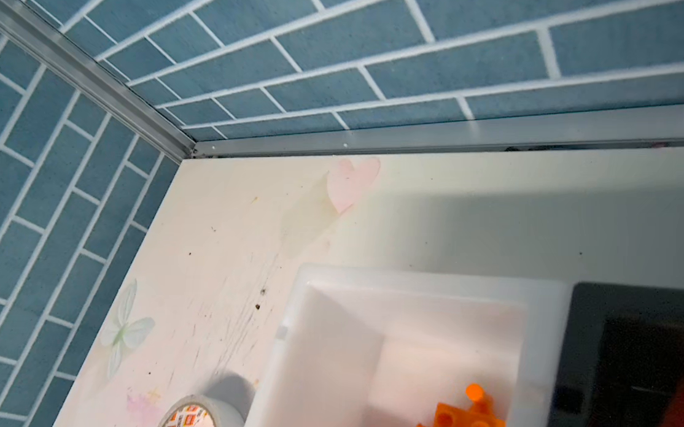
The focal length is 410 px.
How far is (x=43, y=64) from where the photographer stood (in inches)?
19.05

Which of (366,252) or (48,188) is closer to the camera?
(366,252)

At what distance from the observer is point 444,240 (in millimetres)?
270

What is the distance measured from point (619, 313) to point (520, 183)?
149 mm

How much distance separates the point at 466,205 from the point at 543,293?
0.14 meters

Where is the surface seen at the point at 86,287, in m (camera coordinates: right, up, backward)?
(-0.343, -0.093, -0.521)

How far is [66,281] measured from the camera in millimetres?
504

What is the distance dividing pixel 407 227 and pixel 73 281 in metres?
0.46

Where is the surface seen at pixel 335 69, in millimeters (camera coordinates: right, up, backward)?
(-7, 99, -338)

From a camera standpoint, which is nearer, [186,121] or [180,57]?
[180,57]

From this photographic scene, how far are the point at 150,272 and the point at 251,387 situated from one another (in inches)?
9.43

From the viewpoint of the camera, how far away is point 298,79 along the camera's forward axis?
0.37 metres

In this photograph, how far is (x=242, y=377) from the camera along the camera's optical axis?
304 millimetres

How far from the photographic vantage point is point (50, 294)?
1.609 ft

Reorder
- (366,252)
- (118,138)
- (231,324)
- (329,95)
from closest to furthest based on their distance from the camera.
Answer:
(366,252) → (231,324) → (329,95) → (118,138)

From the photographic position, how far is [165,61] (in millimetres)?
432

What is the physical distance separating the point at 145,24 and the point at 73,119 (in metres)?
0.20

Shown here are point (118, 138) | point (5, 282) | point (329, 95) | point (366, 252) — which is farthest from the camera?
point (118, 138)

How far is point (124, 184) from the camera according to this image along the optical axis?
0.55 meters

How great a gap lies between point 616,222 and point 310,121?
0.894 ft

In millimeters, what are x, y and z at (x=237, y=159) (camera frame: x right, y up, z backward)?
(-116, 52, -463)

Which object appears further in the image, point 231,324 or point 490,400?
point 231,324

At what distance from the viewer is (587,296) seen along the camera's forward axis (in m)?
0.13
